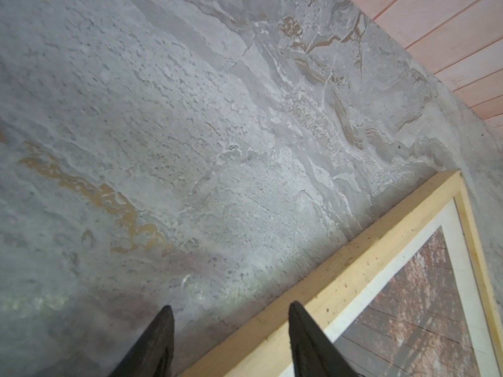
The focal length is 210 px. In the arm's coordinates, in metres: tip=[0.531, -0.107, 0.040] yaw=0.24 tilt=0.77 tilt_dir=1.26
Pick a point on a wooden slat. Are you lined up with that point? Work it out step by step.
Wooden slat: pixel (360, 261)
Where the gripper would land if lowered straight down: (208, 301)
Gap right in the picture ≈ 0.104 m
Gap up in the picture ≈ 0.016 m
Picture right, in the arm's axes = (cos(yaw), sin(yaw)) = (cos(0.24), sin(0.24)) = (0.971, 0.238)
Picture up, in the arm's axes = (-sin(yaw), cos(yaw)) = (-0.238, 0.971)
Move = gap right × picture right + gap up × picture up = 0.104 × (0.971, 0.238) + 0.016 × (-0.238, 0.971) = (0.097, 0.040) m
Target = tip + move = (0.531, -0.107) + (0.097, 0.040) = (0.628, -0.067) m
Length of the move = √(0.097² + 0.040²) = 0.105 m
Lined up (within 0.02 m)? 0.105 ≥ 0.02, so no
